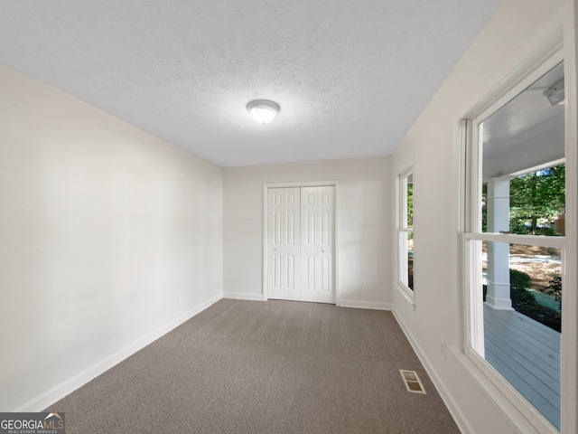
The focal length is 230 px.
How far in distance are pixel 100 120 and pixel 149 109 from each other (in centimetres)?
47

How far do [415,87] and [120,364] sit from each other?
12.0 ft

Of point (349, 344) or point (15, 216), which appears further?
point (349, 344)

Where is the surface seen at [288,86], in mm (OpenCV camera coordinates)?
(-3, -1011, 1753)

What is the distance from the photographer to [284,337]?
275cm

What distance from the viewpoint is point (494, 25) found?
115 centimetres

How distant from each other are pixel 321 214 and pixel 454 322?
259 cm

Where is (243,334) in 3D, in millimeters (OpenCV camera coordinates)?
(-565, 1459, 2803)

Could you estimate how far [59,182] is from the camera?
1809 millimetres

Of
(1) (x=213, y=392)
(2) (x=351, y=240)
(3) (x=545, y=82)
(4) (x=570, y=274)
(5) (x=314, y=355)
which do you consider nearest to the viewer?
(4) (x=570, y=274)

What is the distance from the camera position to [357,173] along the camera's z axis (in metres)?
3.80

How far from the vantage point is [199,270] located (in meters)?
3.59

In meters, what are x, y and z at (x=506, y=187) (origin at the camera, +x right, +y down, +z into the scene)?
(1.15, -0.16, 1.20)

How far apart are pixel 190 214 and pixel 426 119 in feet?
10.4

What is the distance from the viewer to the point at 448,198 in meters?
1.69

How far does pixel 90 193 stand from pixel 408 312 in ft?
11.7

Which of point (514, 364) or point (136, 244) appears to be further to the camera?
point (136, 244)

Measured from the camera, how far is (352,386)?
1.92 meters

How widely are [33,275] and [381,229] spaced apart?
394 centimetres

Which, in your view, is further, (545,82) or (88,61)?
(88,61)

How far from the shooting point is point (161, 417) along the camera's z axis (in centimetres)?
162

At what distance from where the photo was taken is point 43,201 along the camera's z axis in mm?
1707

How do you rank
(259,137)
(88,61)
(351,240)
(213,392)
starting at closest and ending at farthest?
(88,61) < (213,392) < (259,137) < (351,240)
